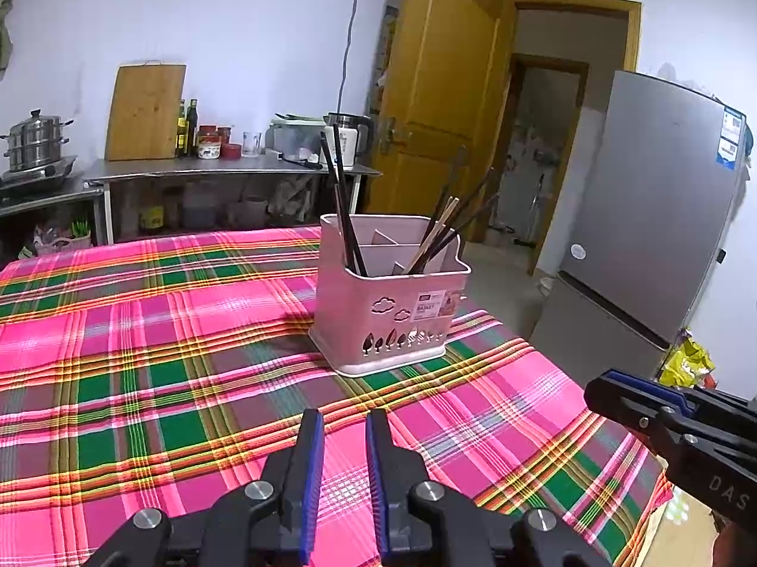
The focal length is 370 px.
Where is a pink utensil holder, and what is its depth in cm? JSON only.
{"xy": [383, 320], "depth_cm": 35.7}
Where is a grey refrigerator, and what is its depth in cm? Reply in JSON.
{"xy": [642, 256], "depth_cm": 84.0}
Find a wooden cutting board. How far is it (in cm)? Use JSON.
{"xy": [142, 122], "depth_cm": 120.8}
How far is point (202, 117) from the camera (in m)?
1.38
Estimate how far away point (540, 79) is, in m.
2.60
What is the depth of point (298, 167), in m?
1.37
